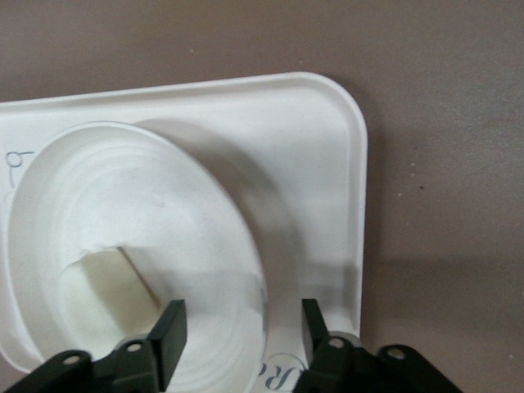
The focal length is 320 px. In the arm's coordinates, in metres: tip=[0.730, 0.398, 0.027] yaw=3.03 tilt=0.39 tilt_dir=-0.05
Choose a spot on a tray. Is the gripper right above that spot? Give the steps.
Tray: pixel (327, 164)
Going straight down, the gripper lands at: (256, 298)
Offset right in the image: about 0.039 m
Offset up in the image: about 0.077 m
Image right, in the arm's axes = (cos(yaw), sin(yaw)) = (cos(3.03), sin(3.03)) = (-0.994, 0.111)
Image up, in the arm's axes = (-sin(yaw), cos(yaw)) = (-0.111, -0.994)
Move = offset right * image right + offset up * image up = 0.039 * (-0.994, 0.111) + 0.077 * (-0.111, -0.994) = (-0.047, -0.072) m
Target = tip + move = (0.730, 0.398) + (-0.047, -0.072) = (0.683, 0.326) m
Distance to move = sqrt((-0.047)^2 + (-0.072)^2) = 0.086 m
Lined up (within 0.02 m)? 0.086 >= 0.02, so no
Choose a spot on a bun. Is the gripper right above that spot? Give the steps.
Bun: pixel (101, 287)
Going straight down, the gripper lands at: (256, 298)
Offset right in the image: about -0.097 m
Offset up in the image: about 0.000 m
Image right, in the arm's axes = (cos(yaw), sin(yaw)) = (cos(3.03), sin(3.03)) = (-0.994, 0.111)
Image up, in the arm's axes = (-sin(yaw), cos(yaw)) = (-0.111, -0.994)
Move = offset right * image right + offset up * image up = -0.097 * (-0.994, 0.111) + 0.000 * (-0.111, -0.994) = (0.096, -0.011) m
Target = tip + move = (0.730, 0.398) + (0.096, -0.011) = (0.826, 0.387) m
Distance to move = sqrt(0.096^2 + (-0.011)^2) = 0.097 m
Lined up (within 0.02 m)? 0.097 >= 0.02, so no
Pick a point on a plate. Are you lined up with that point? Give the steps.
Plate: pixel (147, 189)
Going straight down, the gripper lands at: (256, 298)
Offset right in the image: about -0.074 m
Offset up in the image: about 0.060 m
Image right, in the arm's axes = (cos(yaw), sin(yaw)) = (cos(3.03), sin(3.03)) = (-0.994, 0.111)
Image up, in the arm's axes = (-sin(yaw), cos(yaw)) = (-0.111, -0.994)
Move = offset right * image right + offset up * image up = -0.074 * (-0.994, 0.111) + 0.060 * (-0.111, -0.994) = (0.067, -0.068) m
Target = tip + move = (0.730, 0.398) + (0.067, -0.068) = (0.797, 0.330) m
Distance to move = sqrt(0.067^2 + (-0.068)^2) = 0.095 m
Lined up (within 0.02 m)? 0.095 >= 0.02, so no
